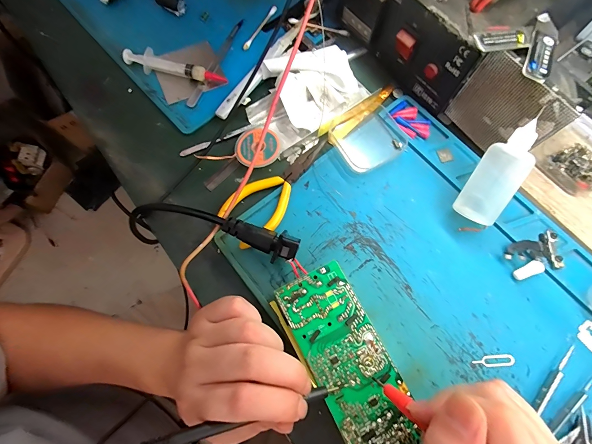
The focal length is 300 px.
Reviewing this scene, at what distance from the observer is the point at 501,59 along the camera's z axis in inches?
9.20

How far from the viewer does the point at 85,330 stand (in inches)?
11.30

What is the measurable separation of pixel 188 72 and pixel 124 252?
1.02 m

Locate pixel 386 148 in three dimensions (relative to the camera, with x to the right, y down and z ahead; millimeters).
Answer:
(90, -72, 299)

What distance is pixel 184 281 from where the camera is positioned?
0.819 ft

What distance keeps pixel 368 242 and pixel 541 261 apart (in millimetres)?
145

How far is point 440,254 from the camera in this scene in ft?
0.89

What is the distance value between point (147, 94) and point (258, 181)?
157mm

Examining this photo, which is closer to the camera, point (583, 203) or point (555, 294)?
point (555, 294)

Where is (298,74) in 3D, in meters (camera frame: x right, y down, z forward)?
(0.003, -0.147, 0.302)

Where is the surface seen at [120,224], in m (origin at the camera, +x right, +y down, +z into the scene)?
(-0.646, 0.007, 1.114)

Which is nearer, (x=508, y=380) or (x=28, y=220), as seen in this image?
(x=508, y=380)

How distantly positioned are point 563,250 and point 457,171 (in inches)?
4.39

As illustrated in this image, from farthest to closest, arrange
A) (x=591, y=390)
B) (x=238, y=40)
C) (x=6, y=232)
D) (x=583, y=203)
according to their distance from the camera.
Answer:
(x=6, y=232), (x=238, y=40), (x=583, y=203), (x=591, y=390)

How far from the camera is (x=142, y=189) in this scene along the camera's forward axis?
294 mm

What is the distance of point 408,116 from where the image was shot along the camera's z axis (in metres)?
0.31

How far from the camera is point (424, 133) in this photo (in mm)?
304

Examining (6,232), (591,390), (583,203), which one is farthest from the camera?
(6,232)

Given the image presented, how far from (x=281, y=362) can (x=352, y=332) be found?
0.226ft

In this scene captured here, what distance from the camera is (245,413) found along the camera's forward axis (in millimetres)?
168

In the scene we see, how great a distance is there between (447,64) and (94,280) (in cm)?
125.7

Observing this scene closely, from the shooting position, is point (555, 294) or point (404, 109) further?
point (404, 109)

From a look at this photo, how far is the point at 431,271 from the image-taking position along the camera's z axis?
266 mm
